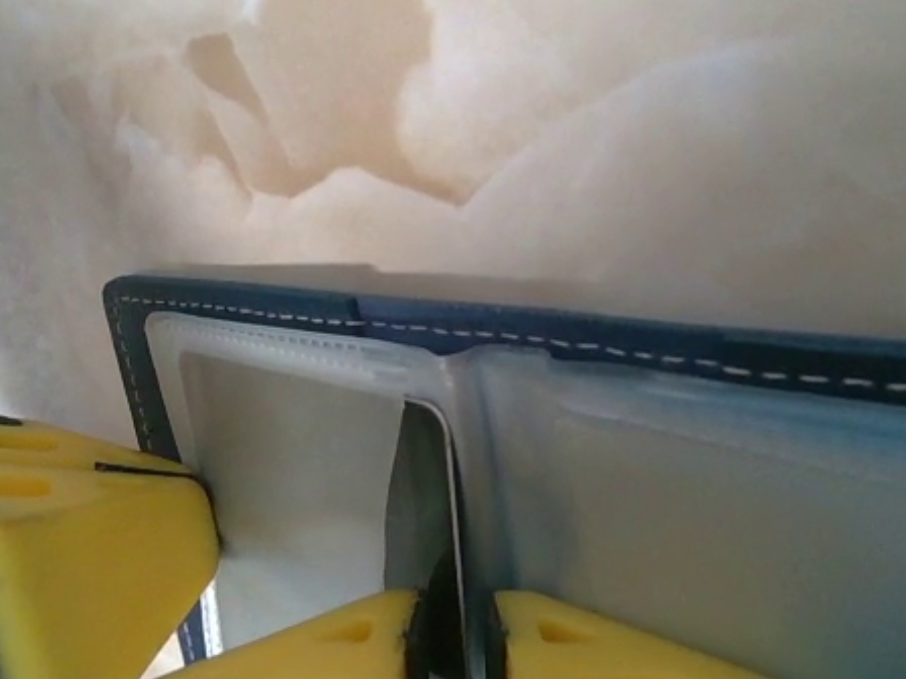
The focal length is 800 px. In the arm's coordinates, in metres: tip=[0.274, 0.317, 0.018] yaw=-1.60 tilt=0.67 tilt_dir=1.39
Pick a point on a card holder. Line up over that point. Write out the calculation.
Card holder: at (716, 356)
Going straight down, the gripper lands at: (464, 623)
Gap right in the image ~ 0.024 m
Gap up in the image ~ 0.039 m
Image right, in the arm's axes = (cos(yaw), sin(yaw)) = (cos(-1.60), sin(-1.60)) = (-0.029, -1.000)
Image up, in the arm's axes = (-sin(yaw), cos(yaw)) = (1.000, -0.029)
Move = gap right * image right + gap up * image up = 0.024 * (-0.029, -1.000) + 0.039 * (1.000, -0.029) = (0.038, -0.025) m
Goal = tip + move = (0.274, 0.317) + (0.038, -0.025) = (0.312, 0.292) m
Length of the move = sqrt(0.038**2 + (-0.025)**2) = 0.045 m
Lined up before the move (within 0.02 m)? 0.045 >= 0.02, so no
